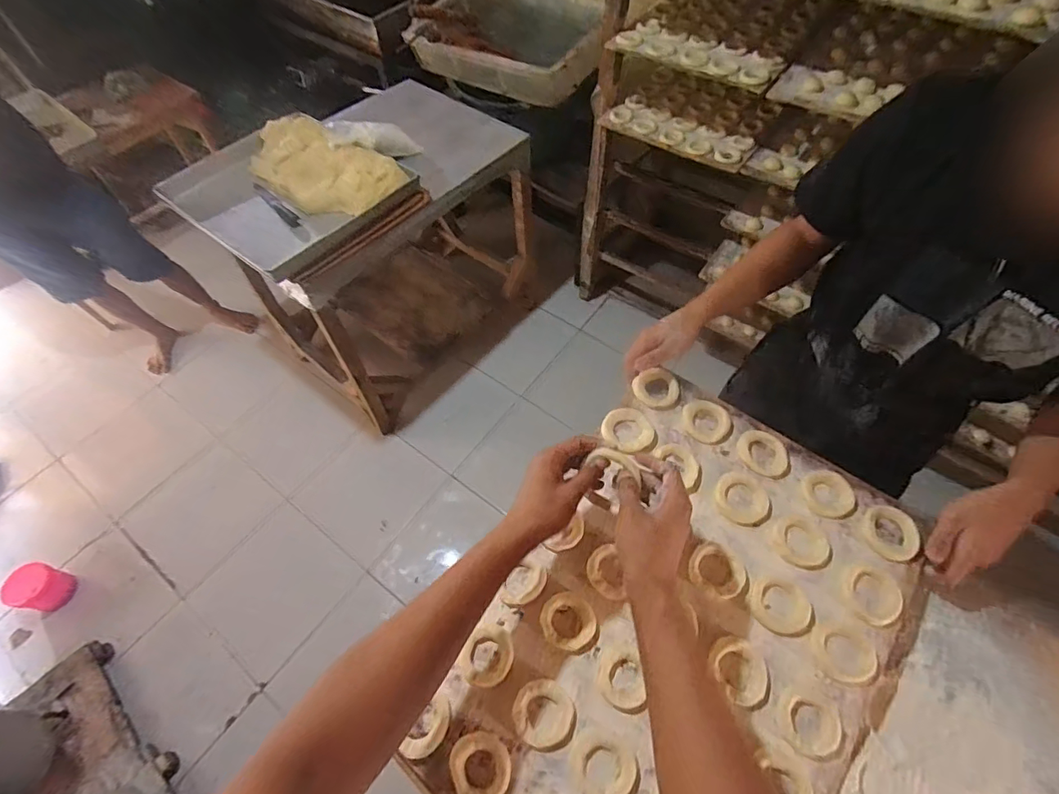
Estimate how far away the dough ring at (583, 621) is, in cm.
58.6
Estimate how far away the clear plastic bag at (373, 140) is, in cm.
144.3
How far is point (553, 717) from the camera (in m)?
0.530
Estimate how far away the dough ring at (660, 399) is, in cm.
74.6
